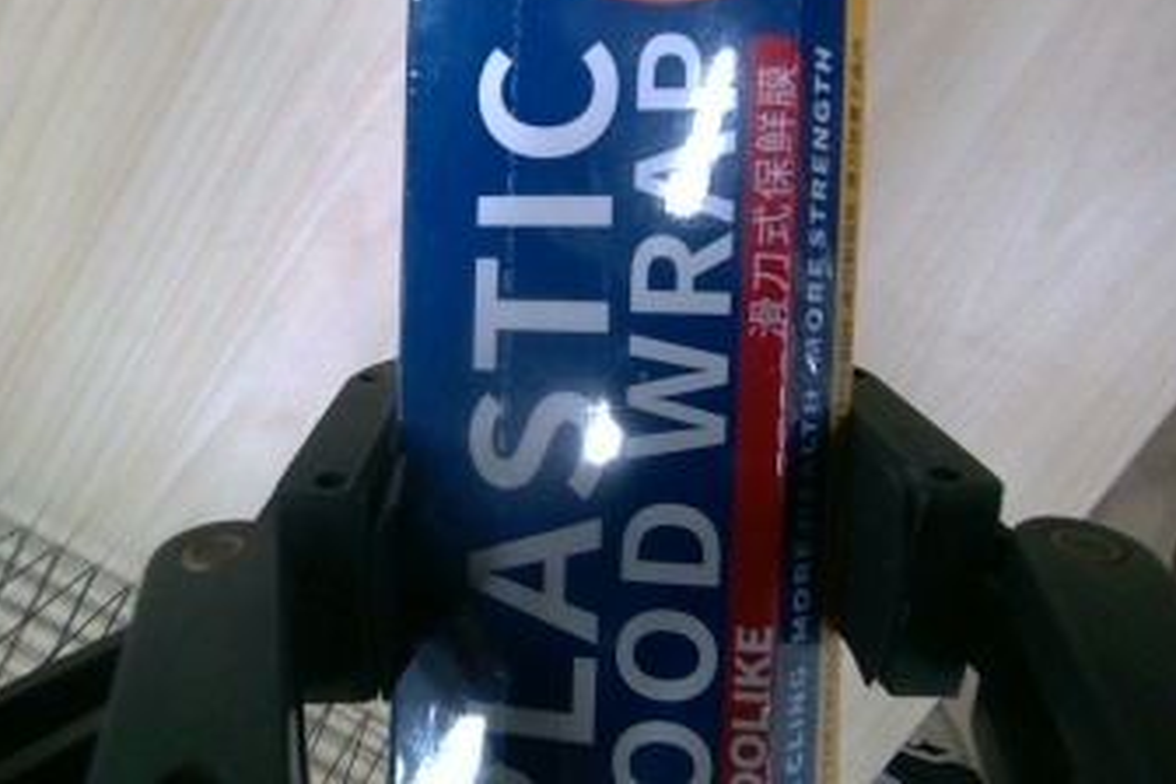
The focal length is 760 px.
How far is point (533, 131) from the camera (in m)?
0.082
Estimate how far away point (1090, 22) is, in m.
0.222
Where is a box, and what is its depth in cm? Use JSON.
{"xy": [631, 187], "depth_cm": 8.0}
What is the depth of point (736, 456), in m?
0.079
